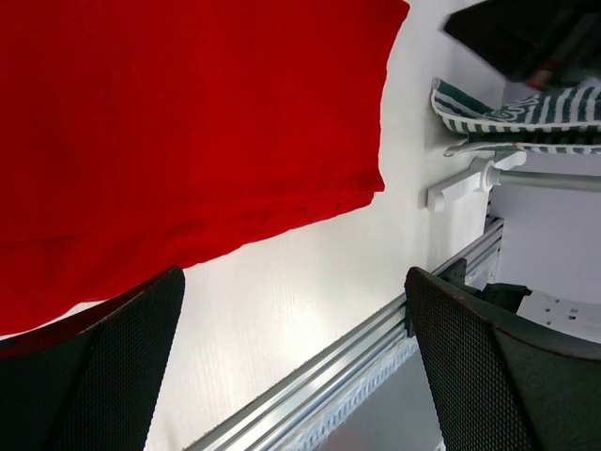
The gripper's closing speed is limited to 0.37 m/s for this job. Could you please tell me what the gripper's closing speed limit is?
0.37 m/s
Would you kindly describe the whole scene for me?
A red cloth lies spread over a pale, flat surface, with its lower edge slightly folded. Dark gripper fingers reach in from the bottom corners, and another dark object is blurred at the top right. Beyond the surface there are metal rails, a white bracket with a rod, and some green-and-white striped fabric.
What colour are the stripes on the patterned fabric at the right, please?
The stripes are dark green and white.
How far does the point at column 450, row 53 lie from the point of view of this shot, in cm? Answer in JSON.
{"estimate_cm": 48.6}
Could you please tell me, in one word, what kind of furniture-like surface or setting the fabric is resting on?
Table
